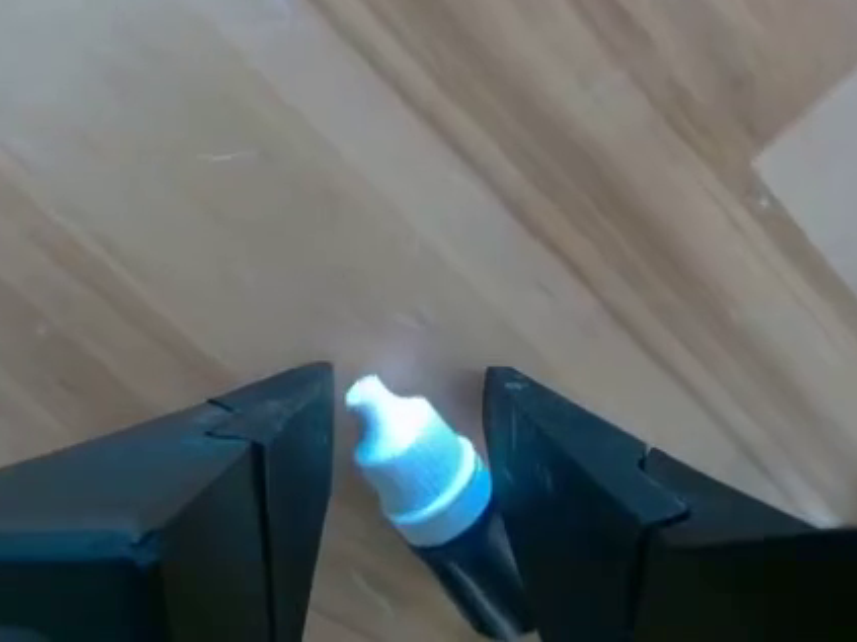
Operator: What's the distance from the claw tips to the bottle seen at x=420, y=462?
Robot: About 1.2 cm.
